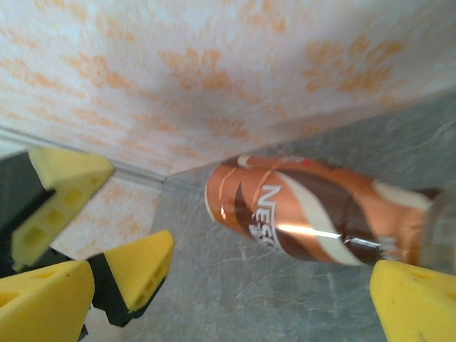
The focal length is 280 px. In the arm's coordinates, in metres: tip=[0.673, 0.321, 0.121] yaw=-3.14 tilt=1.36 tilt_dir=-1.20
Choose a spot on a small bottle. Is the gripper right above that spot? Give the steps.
Small bottle: pixel (309, 209)
Going straight down, the gripper lands at: (397, 307)
Error right in the picture ≈ 0.004 m
Error up in the picture ≈ 0.035 m
Picture right, in the arm's axes = (cos(yaw), sin(yaw)) = (cos(-3.14), sin(-3.14)) = (-1.000, -0.002)
Picture up, in the arm's axes = (-sin(yaw), cos(yaw)) = (0.002, -1.000)
Move = error right × picture right + error up × picture up = 0.004 × (-1.000, -0.002) + 0.035 × (0.002, -1.000) = (-0.004, -0.035) m
Goal = tip + move = (0.673, 0.321) + (-0.004, -0.035) = (0.669, 0.286) m
Distance to move = √((-0.004)² + (-0.035)²) = 0.035 m
Lined up (within 0.02 m)? 0.035 ≥ 0.02, so no
